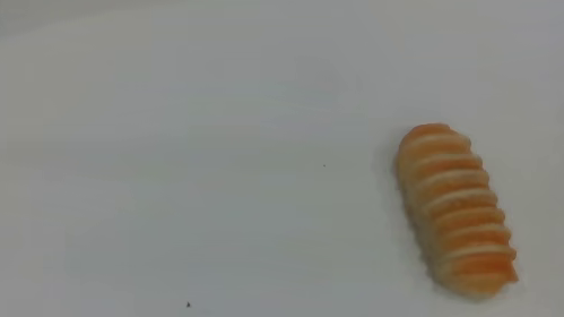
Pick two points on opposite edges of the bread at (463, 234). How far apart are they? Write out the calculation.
Actual size ≈ 14.4 cm
Edge pixels: (419, 126), (489, 297)
Size in pixels = √((489 - 419)² + (297 - 126)²) = 185 px
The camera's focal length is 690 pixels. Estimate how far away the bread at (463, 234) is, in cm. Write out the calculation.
Depth = focal length × actual size / size in pixels = 690 × 14.4 / 185 = 53.7 cm
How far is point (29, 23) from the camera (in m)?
0.660
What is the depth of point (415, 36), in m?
0.640
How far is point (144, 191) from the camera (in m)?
0.565
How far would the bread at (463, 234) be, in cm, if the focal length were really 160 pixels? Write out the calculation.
Depth = focal length × actual size / size in pixels = 160 × 14.4 / 185 = 12.5 cm
